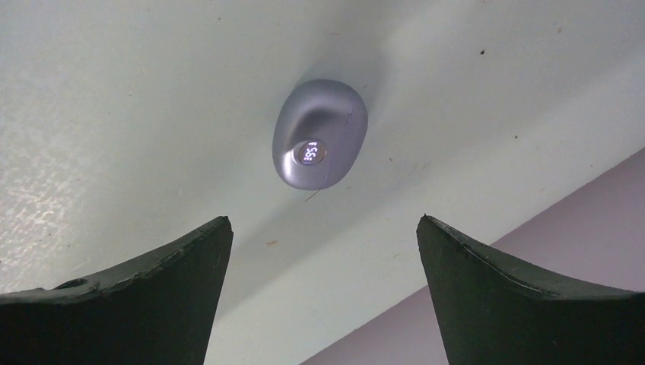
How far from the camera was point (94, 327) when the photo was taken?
6.1cm

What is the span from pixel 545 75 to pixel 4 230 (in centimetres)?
34.1

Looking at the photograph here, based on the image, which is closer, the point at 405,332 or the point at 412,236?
the point at 412,236

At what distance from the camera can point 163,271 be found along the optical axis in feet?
0.283

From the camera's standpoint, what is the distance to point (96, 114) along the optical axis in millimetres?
148

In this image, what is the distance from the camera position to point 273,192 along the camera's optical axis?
216 mm

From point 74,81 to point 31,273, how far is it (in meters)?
0.141

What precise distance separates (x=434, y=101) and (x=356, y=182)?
7.5 cm

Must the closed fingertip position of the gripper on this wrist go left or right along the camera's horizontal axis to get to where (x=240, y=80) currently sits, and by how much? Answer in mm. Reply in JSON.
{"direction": "left", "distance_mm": 40}

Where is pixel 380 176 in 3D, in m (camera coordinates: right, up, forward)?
(0.040, 0.005, 0.238)

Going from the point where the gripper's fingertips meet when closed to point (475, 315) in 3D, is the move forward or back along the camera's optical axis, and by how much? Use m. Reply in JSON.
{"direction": "back", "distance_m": 0.058}

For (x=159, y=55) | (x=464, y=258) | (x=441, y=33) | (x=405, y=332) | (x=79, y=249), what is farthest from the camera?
(x=405, y=332)

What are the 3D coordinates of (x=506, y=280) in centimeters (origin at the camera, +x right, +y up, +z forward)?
(4.3, -2.3, 7.6)

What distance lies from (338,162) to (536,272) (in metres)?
0.114

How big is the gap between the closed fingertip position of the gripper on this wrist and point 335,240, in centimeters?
13.3

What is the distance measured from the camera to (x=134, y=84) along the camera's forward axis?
0.145m

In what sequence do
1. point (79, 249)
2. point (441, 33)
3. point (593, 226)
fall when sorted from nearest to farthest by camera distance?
point (441, 33)
point (79, 249)
point (593, 226)

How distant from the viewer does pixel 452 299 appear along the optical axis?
0.108 meters

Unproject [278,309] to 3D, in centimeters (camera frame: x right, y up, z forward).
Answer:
(-4.8, -12.8, 33.2)

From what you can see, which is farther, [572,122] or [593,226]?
[593,226]

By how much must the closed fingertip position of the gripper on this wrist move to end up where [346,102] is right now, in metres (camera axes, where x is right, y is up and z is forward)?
(0.011, 0.057, 0.011)

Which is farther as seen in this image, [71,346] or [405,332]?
[405,332]

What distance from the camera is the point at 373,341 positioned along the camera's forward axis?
1.512 ft

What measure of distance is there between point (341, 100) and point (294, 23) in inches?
1.61

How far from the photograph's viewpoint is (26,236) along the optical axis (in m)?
0.182

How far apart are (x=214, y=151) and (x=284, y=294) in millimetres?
184

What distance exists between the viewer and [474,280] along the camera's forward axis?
92mm
